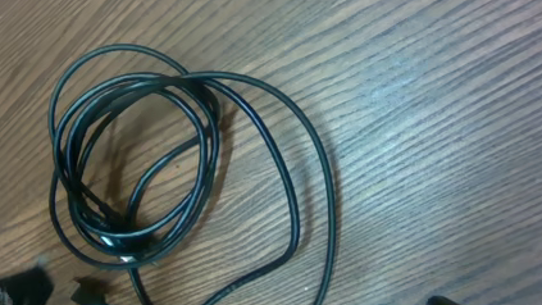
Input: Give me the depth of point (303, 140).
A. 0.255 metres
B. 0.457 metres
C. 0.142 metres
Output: A.
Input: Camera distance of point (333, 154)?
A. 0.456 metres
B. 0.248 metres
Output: B.
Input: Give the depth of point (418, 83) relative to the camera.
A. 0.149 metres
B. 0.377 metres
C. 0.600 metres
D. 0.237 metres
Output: D.
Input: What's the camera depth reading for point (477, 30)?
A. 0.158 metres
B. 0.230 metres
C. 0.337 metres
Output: B.
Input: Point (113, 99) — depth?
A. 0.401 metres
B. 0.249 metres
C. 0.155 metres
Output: B.
